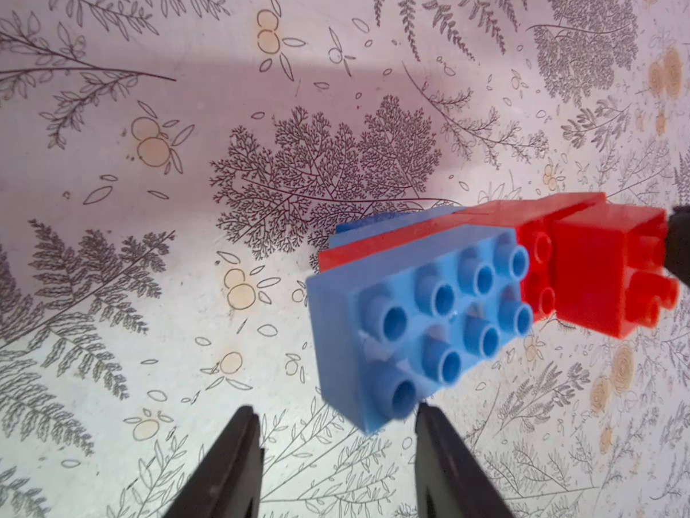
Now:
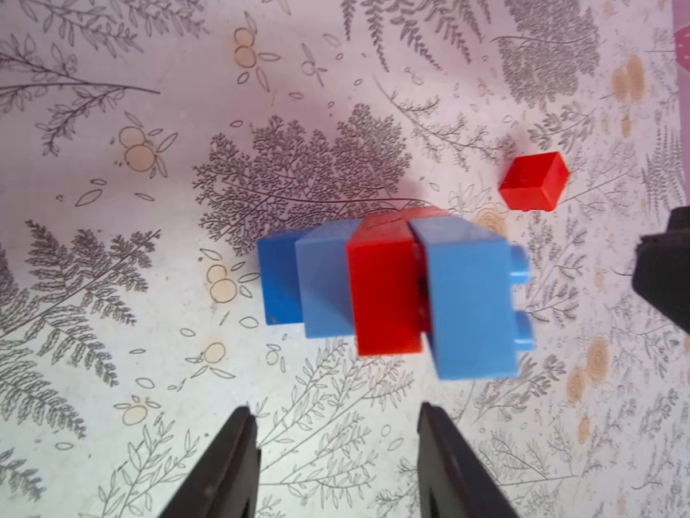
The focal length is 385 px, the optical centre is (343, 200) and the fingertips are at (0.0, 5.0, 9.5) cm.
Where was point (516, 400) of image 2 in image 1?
[539, 410]
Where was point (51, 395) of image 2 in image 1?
[56, 409]
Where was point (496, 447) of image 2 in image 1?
[518, 458]
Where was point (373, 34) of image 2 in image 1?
[405, 20]
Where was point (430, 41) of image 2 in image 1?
[463, 28]
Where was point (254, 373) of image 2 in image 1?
[272, 384]
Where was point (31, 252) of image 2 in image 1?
[35, 254]
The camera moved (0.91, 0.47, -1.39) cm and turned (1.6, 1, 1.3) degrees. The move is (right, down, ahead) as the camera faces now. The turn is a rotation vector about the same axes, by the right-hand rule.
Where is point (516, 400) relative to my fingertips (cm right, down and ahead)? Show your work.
Same point in image 1: (539, 410)
Lens distortion: small
Corrected for the turn = (539, 410) rotated by (-1.6, -1, -1.3) degrees = (538, 418)
Disparity in x = 538 - 516 = 22 px
Pixels from centre = 538 - 343 = 195 px
Depth = (focal length × move right - pixels from centre × move ahead) / disparity = (385 × 0.91 - 195 × (-1.39)) / 22 = (350.35 - (-271.05)) / 22 = 621.4 / 22 = 28.2 cm
Right of the camera ≈ 12.7 cm
Down from the camera ≈ 13.7 cm
From the fingertips = (right, down, depth) - fingertips = (12.7, 13.7, 28.2) - (0.0, 5.0, 9.5) = (12.7, 8.7, 18.7) cm
Between the fingers? no
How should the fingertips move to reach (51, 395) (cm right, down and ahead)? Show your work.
Same point in image 1: (56, 409)
Lens distortion: small
Corrected for the turn = (56, 409) rotated by (-1.6, -1, -1.3) degrees = (46, 433)
Disparity in y = 433 - 395 = 38 px
Pixels from centre = 433 - 200 = 233 px
Depth = (focal length × move down - pixels from centre × move ahead) / disparity = (385 × 0.47 - 233 × (-1.39)) / 38 = (180.95 - (-323.87)) / 38 = 504.82 / 38 = 13.3 cm
Right of the camera ≈ -10.1 cm
Down from the camera ≈ 6.3 cm
From the fingertips = (right, down, depth) - fingertips = (-10.1, 6.3, 13.3) - (0.0, 5.0, 9.5) = (-10.1, 1.3, 3.8) cm
Between the fingers? no
